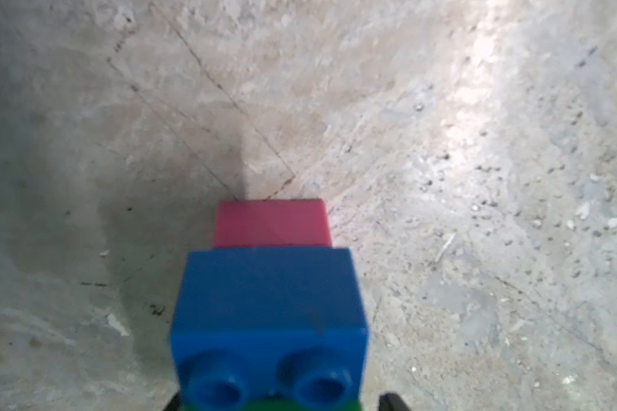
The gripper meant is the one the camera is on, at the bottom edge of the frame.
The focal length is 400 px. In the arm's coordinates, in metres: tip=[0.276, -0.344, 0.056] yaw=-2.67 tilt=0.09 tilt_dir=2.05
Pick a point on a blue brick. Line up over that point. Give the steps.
Blue brick: pixel (271, 328)
Spot straight below the gripper: (286, 265)
Offset right in the picture: about -0.002 m
Offset up in the picture: about 0.038 m (measured parallel to the ground, though from here the point appears below the landing spot)
Picture right, in the arm's axes = (cos(yaw), sin(yaw)) = (cos(-2.67), sin(-2.67)) = (-0.891, -0.454)
Picture up, in the arm's axes = (-sin(yaw), cos(yaw)) = (0.454, -0.891)
Move = offset right * picture right + offset up * picture up = -0.002 * (-0.891, -0.454) + 0.038 * (0.454, -0.891) = (0.019, -0.033) m
Target = tip + move = (0.276, -0.344) + (0.019, -0.033) = (0.295, -0.377) m
Distance to move = sqrt(0.019^2 + (-0.033)^2) = 0.038 m
Lined up to begin with (within 0.02 m)? 0.038 >= 0.02, so no
